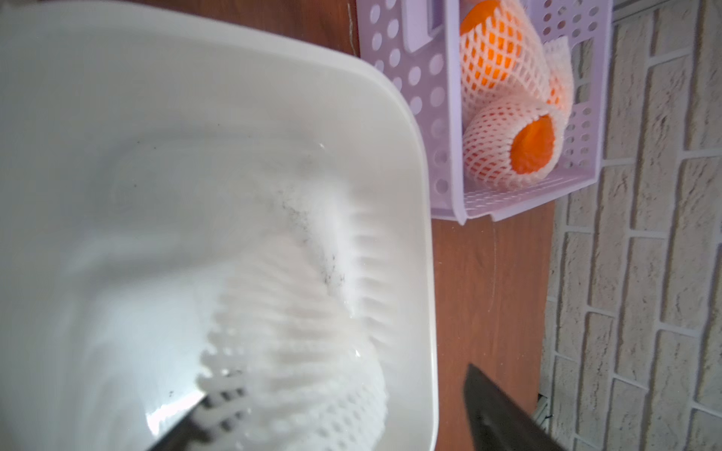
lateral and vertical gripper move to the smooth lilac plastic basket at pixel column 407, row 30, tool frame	3 cm to the right; 12 cm up
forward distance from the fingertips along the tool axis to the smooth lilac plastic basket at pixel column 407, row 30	11 cm
